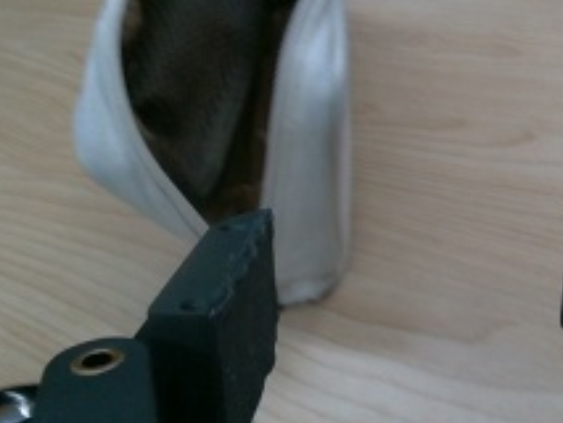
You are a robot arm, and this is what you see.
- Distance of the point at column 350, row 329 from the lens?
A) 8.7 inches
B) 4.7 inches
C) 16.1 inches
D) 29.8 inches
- A
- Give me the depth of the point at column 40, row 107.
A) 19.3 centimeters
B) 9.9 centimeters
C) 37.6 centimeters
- C
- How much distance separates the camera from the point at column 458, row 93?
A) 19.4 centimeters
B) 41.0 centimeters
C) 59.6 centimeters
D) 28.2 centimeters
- D
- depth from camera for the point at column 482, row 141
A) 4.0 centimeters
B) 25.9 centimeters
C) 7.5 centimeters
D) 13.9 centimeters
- B
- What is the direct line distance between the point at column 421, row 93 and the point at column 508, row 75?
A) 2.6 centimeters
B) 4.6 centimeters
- B
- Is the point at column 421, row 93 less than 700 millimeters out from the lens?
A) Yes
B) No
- A
